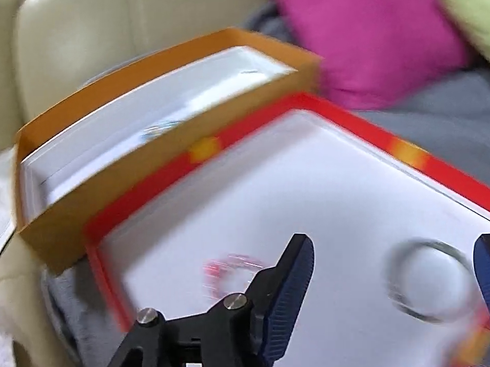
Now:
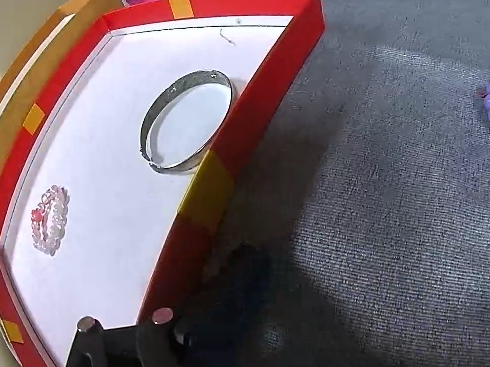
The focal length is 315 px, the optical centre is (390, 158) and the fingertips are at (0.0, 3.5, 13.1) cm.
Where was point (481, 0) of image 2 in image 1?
out of view
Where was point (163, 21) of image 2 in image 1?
[380, 149]
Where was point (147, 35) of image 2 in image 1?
[353, 146]
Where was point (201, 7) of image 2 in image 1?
[432, 169]
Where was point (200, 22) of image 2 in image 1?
[424, 178]
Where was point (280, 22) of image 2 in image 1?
out of view
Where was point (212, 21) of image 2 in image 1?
[436, 185]
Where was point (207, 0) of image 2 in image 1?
[440, 168]
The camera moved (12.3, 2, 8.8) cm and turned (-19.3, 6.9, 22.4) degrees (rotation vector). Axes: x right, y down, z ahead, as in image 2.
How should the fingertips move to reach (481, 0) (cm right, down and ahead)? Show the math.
Same point in image 1: out of view, so can't triangulate
Depth by eye ≈ 21.8 cm
Right of the camera ≈ 7.1 cm
Down from the camera ≈ -12.5 cm
Offset = (right, down, depth) − fingertips = (7.1, -12.5, 21.8) − (0.0, 3.5, 13.1) = (7.1, -16.0, 8.7) cm
Between the fingers? no
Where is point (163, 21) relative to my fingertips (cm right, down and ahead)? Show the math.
Same point in image 1: (380, 149)
Lens distortion: too large to triangulate
Depth by eye ≈ 19.2 cm
Right of the camera ≈ -18.9 cm
Down from the camera ≈ -11.4 cm
Offset = (right, down, depth) − fingertips = (-18.9, -11.4, 19.2) − (0.0, 3.5, 13.1) = (-18.9, -14.9, 6.1) cm
Between the fingers? no
